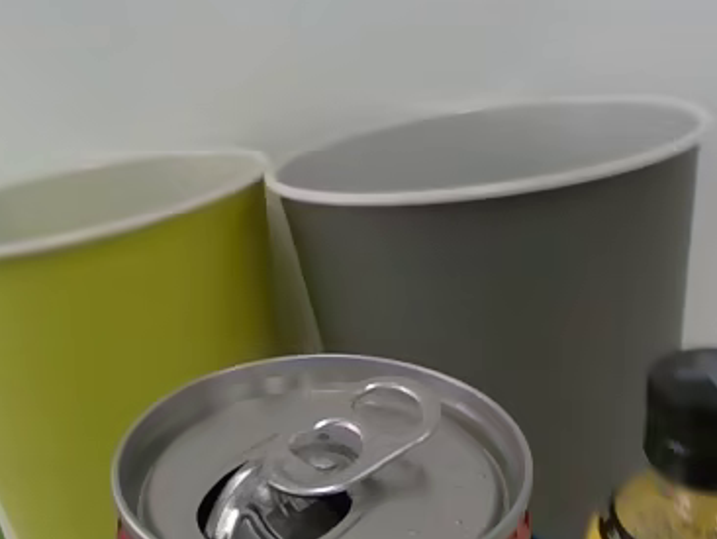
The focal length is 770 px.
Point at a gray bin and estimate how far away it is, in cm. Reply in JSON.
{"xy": [555, 265], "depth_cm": 29.0}
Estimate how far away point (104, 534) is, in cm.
37.5
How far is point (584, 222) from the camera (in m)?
0.284
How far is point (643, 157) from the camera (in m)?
0.284
